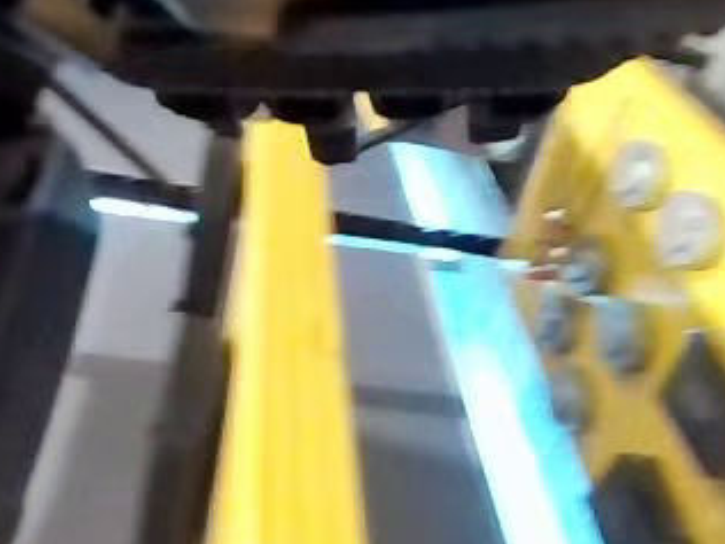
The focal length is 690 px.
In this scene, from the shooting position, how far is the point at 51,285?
0.229 ft

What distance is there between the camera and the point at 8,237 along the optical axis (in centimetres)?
6.0

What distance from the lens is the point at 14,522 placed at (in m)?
0.086

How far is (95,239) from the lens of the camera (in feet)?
0.245

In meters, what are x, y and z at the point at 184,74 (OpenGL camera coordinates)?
(-0.015, 0.016, -0.056)

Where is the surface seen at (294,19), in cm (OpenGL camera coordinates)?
(-0.5, 1.8, -5.0)

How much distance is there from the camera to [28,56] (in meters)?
0.053

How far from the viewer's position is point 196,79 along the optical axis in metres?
0.057

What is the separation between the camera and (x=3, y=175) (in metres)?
0.057

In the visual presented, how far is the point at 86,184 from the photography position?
70 mm

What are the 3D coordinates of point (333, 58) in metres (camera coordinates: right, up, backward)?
(-0.002, 0.017, -0.055)

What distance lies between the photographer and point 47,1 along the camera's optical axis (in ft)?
0.159
